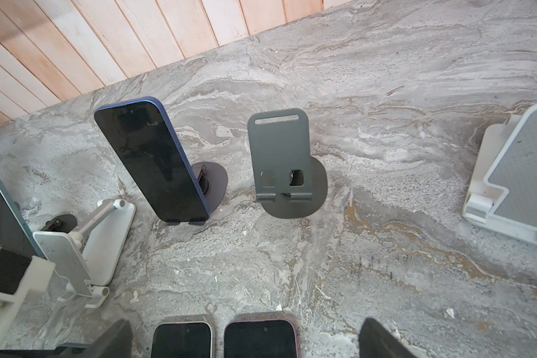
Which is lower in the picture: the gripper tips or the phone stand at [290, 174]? The gripper tips.
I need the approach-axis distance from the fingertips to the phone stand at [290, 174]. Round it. 17 centimetres.
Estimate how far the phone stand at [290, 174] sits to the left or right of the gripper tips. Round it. Right by 5 centimetres.
